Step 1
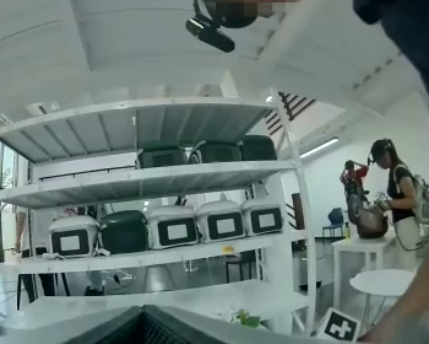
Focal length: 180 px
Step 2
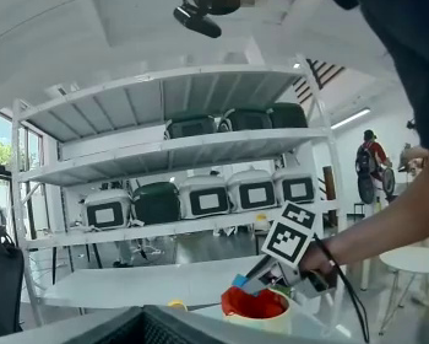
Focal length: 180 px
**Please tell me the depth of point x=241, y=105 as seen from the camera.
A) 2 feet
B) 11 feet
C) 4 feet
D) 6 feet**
C

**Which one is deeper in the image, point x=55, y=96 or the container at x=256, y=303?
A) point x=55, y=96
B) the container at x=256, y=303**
A

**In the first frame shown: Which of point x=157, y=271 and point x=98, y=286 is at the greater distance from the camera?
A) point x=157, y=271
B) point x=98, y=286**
A

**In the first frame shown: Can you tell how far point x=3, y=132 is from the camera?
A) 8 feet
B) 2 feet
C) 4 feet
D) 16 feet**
B

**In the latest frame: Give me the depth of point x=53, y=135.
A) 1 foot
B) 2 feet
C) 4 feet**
C

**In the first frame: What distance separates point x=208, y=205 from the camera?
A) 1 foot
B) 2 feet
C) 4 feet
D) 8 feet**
C

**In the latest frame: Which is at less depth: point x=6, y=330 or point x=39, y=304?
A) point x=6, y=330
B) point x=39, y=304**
A

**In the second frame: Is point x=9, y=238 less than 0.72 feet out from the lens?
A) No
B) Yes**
A

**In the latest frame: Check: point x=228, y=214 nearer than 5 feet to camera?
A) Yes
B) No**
A

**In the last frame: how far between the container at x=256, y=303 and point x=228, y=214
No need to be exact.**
2 feet

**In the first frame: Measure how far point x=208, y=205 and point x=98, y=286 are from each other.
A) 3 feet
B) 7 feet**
B

